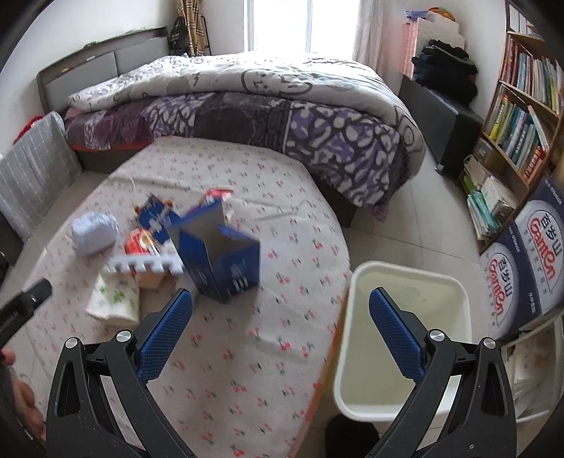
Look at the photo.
How far away does the cream bin sit from the point where this was shot? Tell me briefly. It may not be in the frame, in which case answer "skip". Around 36.5 cm.
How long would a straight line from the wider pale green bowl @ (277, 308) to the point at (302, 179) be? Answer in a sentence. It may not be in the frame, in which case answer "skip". skip
Can you tell how far the bed @ (246, 116) is from the camera? Tell me briefly. It may not be in the frame, in which case answer "skip". 48.3 cm, roughly.
How much distance separates the camera from the point at (378, 149)? Tell me briefly. Maybe 42.8 cm.
